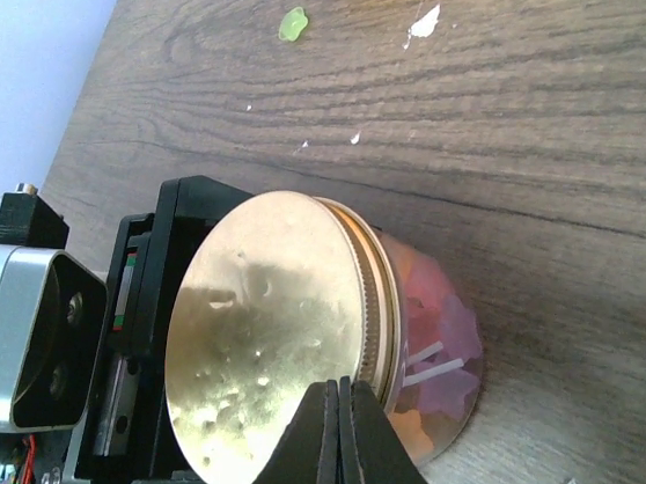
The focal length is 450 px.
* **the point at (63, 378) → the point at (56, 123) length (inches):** 23.0
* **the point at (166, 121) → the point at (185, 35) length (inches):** 3.3
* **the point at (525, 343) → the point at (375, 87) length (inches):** 5.3
